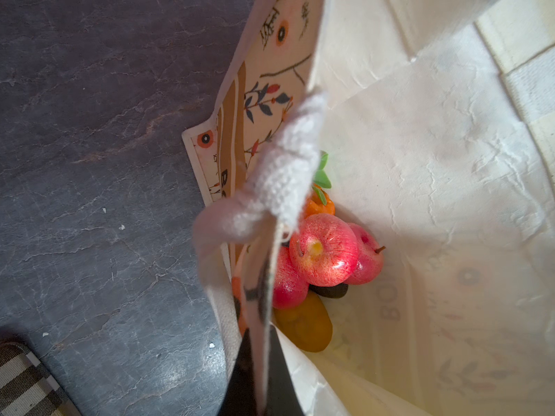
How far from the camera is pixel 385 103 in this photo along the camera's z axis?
242 mm

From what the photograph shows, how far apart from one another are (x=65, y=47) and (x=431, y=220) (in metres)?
0.485

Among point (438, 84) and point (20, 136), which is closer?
point (438, 84)

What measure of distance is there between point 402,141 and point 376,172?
0.128ft

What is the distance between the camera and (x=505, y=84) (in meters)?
0.182

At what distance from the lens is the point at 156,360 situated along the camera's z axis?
0.908 feet

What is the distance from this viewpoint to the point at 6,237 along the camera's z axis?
0.798 feet

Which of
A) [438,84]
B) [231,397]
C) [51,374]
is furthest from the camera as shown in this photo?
[51,374]

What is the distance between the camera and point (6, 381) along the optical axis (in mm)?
209

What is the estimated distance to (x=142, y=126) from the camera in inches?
11.74

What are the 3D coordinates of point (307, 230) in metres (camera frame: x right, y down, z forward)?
(0.025, 0.018, 0.203)

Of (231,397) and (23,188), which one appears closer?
(231,397)

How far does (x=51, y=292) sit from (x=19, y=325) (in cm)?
4.4

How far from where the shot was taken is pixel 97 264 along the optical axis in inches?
10.53

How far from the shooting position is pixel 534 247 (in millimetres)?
230

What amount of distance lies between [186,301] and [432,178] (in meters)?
0.309

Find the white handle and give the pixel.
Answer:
(283, 172)

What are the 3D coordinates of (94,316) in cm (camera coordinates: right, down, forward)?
(-21.8, 12.1, 26.2)
